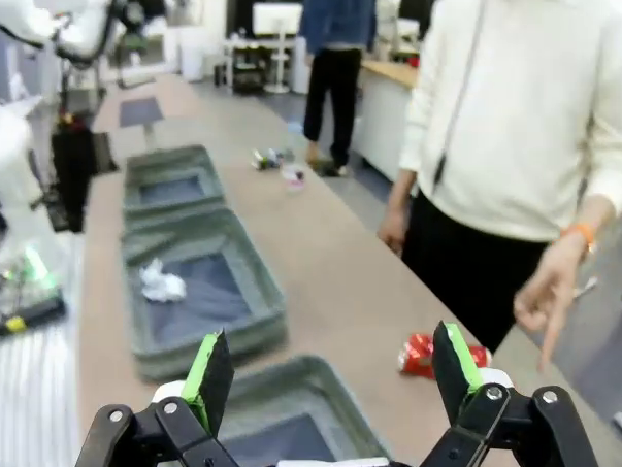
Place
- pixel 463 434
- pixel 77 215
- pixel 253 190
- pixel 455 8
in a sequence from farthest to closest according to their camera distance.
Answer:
pixel 77 215 → pixel 253 190 → pixel 455 8 → pixel 463 434

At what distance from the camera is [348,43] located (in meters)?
2.405

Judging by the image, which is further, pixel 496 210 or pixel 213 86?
pixel 213 86

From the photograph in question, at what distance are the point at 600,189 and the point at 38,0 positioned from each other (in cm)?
657.6

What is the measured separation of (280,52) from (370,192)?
3.131 meters

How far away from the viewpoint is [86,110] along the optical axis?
187.4 centimetres

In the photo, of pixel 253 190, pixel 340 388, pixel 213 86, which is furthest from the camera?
pixel 213 86

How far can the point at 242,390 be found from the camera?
1.326 ft

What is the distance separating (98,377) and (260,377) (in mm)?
254

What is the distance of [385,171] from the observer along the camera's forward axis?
10.293ft

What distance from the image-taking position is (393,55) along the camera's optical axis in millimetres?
3319

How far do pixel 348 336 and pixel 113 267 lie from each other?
0.452m

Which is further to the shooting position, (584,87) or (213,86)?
(213,86)

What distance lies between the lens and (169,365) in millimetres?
446

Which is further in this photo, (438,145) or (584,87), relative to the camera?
(438,145)

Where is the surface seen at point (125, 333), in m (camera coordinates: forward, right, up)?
(0.528, -0.289, -0.154)

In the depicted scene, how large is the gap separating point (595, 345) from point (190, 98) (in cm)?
281.7

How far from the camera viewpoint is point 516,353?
5.387ft

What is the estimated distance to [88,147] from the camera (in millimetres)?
1687

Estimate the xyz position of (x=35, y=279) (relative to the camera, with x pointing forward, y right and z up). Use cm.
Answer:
(76.5, -68.7, -11.2)

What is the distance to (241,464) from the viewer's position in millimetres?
373

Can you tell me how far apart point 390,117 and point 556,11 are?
2.477 meters

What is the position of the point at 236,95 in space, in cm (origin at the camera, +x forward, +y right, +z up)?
(499.0, -103.3, 192.8)
